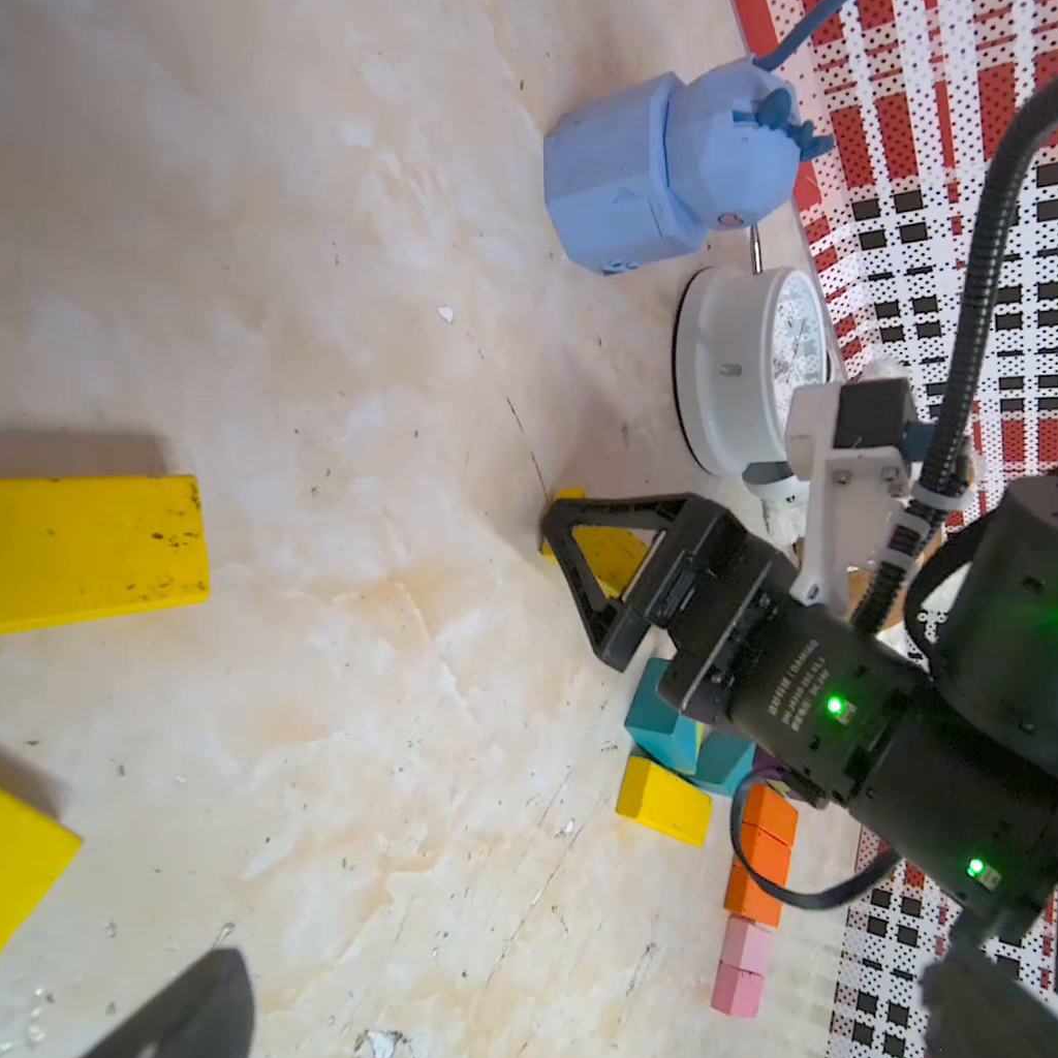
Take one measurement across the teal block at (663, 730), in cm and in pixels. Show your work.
Physical size ~ 5.6 cm
Opposite edges: (640, 677), (682, 775)
Size in pixels = sqrt((682 - 640)**2 + (775 - 677)**2) = 107 px
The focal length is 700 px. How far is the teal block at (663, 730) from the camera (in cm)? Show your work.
Distance = focal length * physical size / size in pixels = 700 * 5.6 / 107 = 36.6 cm
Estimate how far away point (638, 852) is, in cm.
39.3
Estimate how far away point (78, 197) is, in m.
0.160
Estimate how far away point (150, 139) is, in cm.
17.2
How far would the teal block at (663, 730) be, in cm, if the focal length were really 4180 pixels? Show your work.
Distance = focal length * physical size / size in pixels = 4180 * 5.6 / 107 = 218.8 cm
